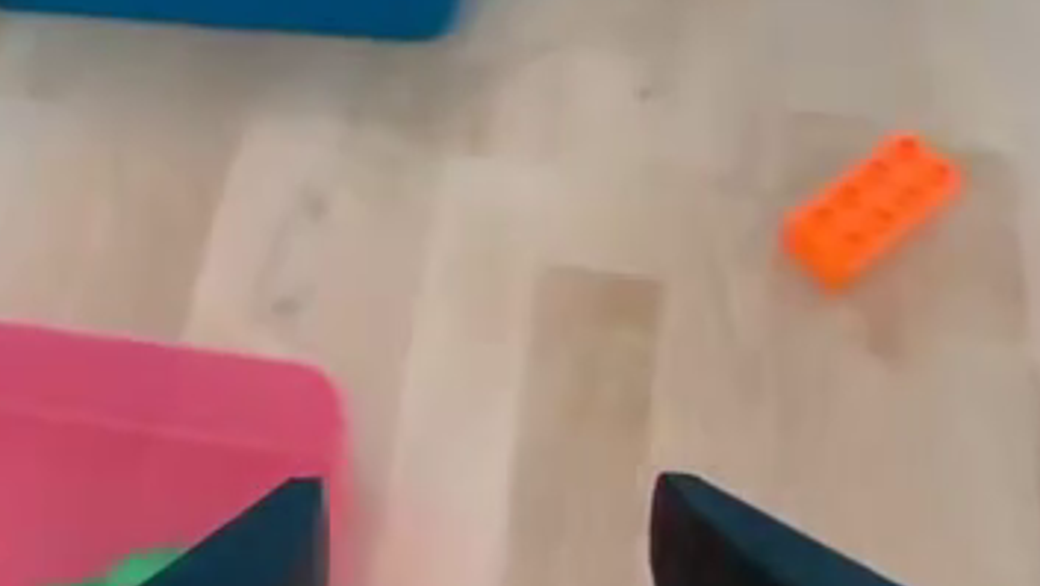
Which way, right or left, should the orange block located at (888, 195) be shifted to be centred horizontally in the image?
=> Left.
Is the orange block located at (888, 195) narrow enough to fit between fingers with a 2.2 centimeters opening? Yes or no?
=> No.
